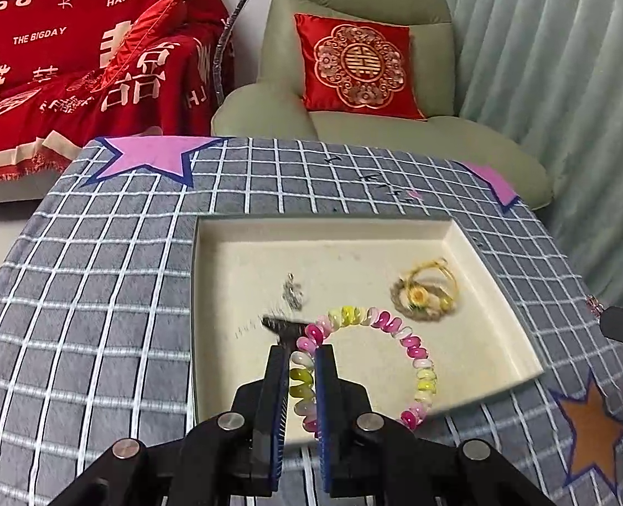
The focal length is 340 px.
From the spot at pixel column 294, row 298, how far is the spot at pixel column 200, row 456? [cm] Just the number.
23.4

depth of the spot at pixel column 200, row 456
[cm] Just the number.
6.0

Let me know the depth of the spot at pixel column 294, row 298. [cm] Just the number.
29.4

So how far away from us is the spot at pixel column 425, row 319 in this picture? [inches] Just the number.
11.8

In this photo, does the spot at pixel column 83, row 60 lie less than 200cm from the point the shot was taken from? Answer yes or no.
yes

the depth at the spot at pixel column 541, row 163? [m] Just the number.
0.926

